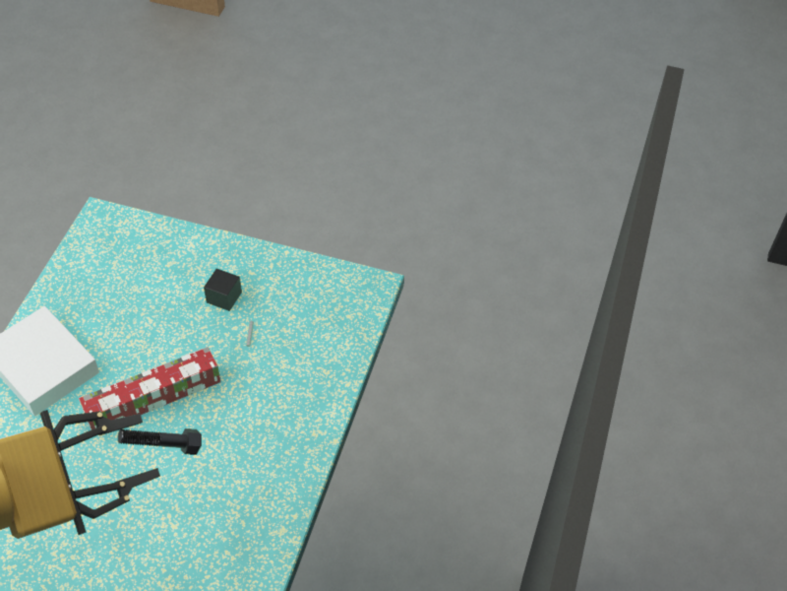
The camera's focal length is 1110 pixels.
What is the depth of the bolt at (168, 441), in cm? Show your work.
Real size ≈ 8.7 cm
Endpoints: (118, 441), (201, 441)
Size in pixels = 201 - 118 = 83 px
Depth = focal length × real size / size in pixels = 1110 × 8.7 / 83 = 116.3 cm
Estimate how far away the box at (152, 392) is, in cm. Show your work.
Real size ≈ 5.2 cm
Endpoints: (144, 372), (158, 407)
Size in pixels = √((158 - 144)² + (407 - 372)²) = 38 px
Depth = focal length × real size / size in pixels = 1110 × 5.2 / 38 = 151.9 cm
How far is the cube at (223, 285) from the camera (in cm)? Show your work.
Real size ≈ 5.4 cm
Endpoints: (216, 306), (229, 272)
Size in pixels = √((229 - 216)² + (306 - 272)²) = 36 px
Depth = focal length × real size / size in pixels = 1110 × 5.4 / 36 = 166.5 cm
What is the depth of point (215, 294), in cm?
163.3
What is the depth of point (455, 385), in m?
2.70
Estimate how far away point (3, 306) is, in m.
2.81
